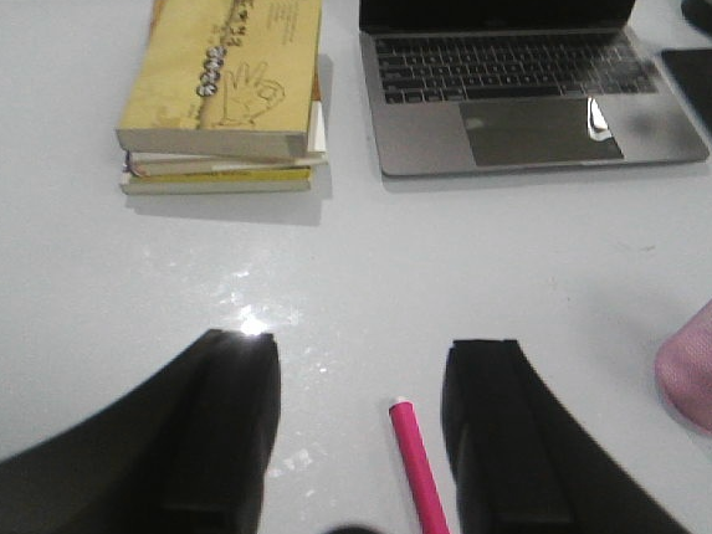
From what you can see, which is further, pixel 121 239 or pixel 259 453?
pixel 121 239

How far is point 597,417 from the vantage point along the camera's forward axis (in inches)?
16.40

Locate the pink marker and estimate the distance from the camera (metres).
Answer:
(421, 478), 0.379 metres

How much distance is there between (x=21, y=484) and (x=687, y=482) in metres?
0.426

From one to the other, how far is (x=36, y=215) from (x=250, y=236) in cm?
17.0

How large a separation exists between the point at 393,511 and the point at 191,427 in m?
0.319

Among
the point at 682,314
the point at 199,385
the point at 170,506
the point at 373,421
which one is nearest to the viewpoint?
the point at 170,506

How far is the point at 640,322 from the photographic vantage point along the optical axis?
1.501 ft

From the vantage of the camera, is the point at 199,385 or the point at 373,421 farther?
the point at 373,421

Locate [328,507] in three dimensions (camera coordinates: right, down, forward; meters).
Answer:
(-0.016, 0.146, 0.382)

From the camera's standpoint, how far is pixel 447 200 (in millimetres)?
516

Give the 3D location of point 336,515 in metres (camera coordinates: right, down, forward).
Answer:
(-0.012, 0.150, 0.380)

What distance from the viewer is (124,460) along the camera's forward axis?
0.247 feet

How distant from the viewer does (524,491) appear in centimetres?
7.8

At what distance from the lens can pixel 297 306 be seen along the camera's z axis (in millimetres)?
455

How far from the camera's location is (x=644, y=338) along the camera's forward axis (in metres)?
0.451

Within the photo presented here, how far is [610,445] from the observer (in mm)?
407

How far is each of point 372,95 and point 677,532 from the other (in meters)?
0.540
